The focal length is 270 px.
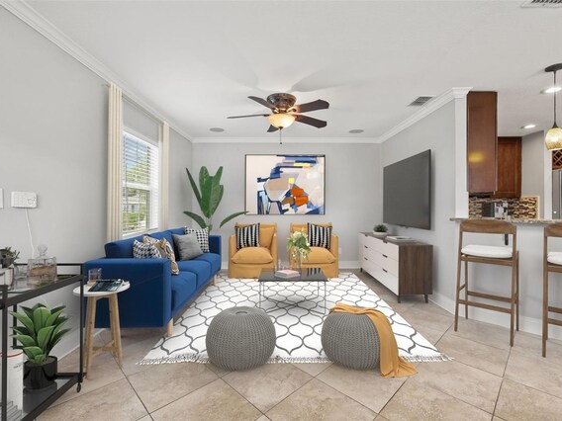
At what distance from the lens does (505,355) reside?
84.4 inches

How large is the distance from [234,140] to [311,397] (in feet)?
14.6

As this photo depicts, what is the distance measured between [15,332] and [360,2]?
117 inches

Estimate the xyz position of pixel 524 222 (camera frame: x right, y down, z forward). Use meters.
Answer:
(2.38, 0.12, 2.57)

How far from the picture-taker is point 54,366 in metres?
1.69

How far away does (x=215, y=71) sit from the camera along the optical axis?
106 inches

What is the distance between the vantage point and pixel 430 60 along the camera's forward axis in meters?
2.45

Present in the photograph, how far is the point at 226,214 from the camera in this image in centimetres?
527

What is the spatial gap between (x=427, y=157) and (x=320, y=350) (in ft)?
9.16

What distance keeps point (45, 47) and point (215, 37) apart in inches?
50.8

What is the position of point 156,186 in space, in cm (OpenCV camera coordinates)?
(-186, -37, 406)

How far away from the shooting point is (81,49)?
2364mm

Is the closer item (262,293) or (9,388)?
(9,388)

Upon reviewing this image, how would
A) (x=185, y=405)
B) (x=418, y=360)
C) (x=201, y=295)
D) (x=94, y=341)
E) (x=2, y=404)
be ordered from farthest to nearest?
1. (x=201, y=295)
2. (x=94, y=341)
3. (x=418, y=360)
4. (x=185, y=405)
5. (x=2, y=404)

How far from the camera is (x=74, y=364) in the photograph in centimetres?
211

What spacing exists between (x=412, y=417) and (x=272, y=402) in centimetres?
80

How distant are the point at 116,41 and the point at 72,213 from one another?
1.51 meters

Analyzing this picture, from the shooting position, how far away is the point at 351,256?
5.25m

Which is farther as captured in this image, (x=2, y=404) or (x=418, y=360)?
(x=418, y=360)

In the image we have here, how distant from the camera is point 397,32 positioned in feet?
6.76

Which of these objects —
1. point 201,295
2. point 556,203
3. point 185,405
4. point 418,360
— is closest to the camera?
point 185,405

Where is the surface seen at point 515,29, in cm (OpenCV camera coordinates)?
(179, -138, 201)
